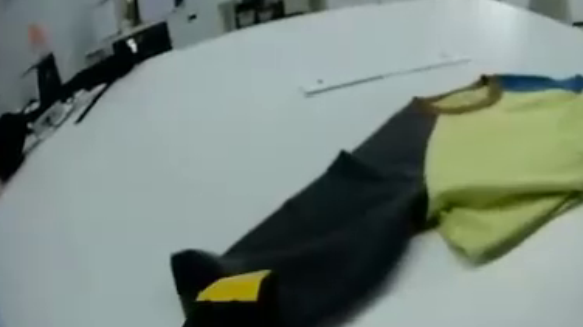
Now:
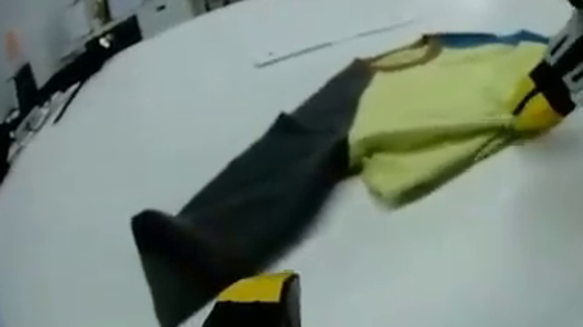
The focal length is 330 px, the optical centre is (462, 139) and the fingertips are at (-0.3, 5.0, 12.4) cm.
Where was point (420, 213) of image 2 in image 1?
[502, 271]
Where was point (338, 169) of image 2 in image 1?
[415, 222]
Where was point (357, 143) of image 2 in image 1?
[437, 196]
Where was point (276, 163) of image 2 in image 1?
[342, 209]
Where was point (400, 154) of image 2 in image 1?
[482, 210]
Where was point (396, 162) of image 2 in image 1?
[477, 218]
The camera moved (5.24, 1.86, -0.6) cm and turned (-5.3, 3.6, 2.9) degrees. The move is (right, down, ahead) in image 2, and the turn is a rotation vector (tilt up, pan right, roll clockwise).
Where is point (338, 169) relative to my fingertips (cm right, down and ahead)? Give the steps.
In image 1: (415, 222)
Lens distortion: too large to triangulate
Depth by eye ≈ 26.1 cm
Right of the camera ≈ -10.4 cm
Down from the camera ≈ 2.5 cm
Offset = (right, down, depth) − fingertips = (-10.4, 2.5, 26.1) − (-0.3, 5.0, 12.4) = (-10.1, -2.5, 13.7) cm
Between the fingers? no
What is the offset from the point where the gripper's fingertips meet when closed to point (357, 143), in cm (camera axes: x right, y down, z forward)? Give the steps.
In image 1: (437, 196)
Lens distortion: small
Corrected for the turn = (437, 196) rotated by (5.3, -3.6, -2.9) degrees = (419, 167)
Disparity in x = 419 − 357 = 62 px
Pixels from centre = 419 − 462 = -43 px
Depth = (focal length × move right − pixels from centre × move ahead) / disparity = (330 × 5.24 − (-43) × (-0.6)) / 62 = (1729.2 − 25.8) / 62 = 1703.4 / 62 = 27.5 cm
Right of the camera ≈ -9.1 cm
Down from the camera ≈ 0.3 cm
Offset = (right, down, depth) − fingertips = (-9.1, 0.3, 27.5) − (-0.3, 5.0, 12.4) = (-8.8, -4.7, 15.1) cm
Between the fingers? no
